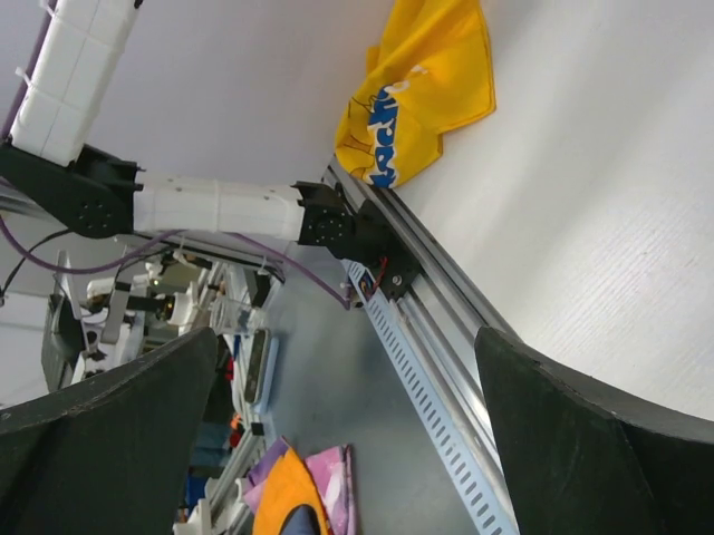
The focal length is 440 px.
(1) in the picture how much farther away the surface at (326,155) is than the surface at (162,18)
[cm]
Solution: about 21.5cm
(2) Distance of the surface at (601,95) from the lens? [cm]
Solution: about 39.1cm
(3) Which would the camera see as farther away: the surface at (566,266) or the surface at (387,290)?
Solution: the surface at (387,290)
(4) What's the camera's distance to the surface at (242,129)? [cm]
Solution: about 79.8cm
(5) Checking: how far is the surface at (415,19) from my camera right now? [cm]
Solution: about 71.5cm
